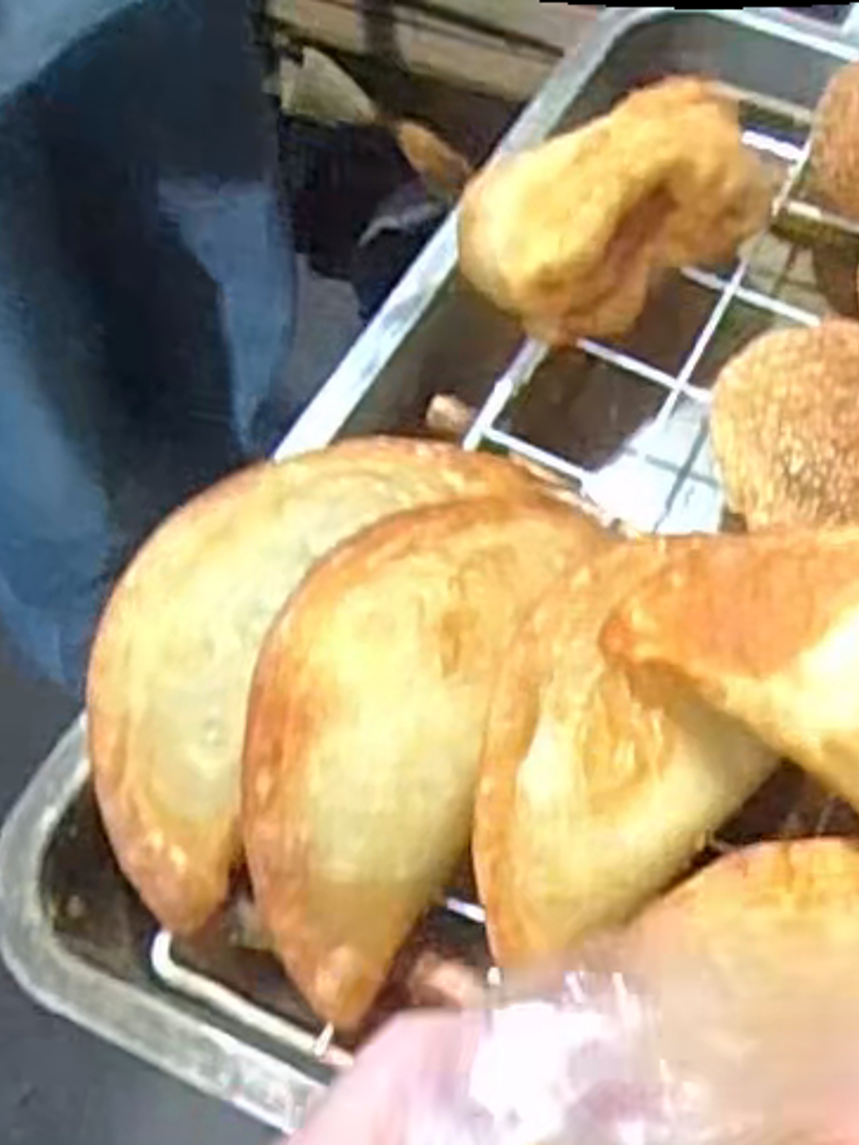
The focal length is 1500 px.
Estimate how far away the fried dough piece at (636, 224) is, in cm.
45.0
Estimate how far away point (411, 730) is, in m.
0.351
